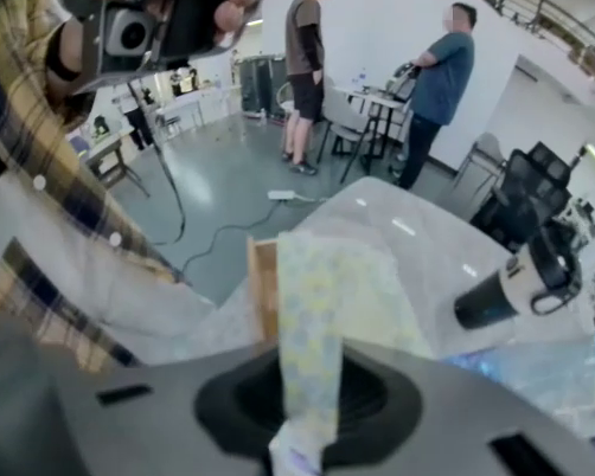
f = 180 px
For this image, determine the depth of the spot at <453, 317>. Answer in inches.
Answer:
8.3 inches
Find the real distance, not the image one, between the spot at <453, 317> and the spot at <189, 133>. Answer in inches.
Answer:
154.8 inches
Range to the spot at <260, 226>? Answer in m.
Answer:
1.349 meters
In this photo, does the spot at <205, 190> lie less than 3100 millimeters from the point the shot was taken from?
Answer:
yes
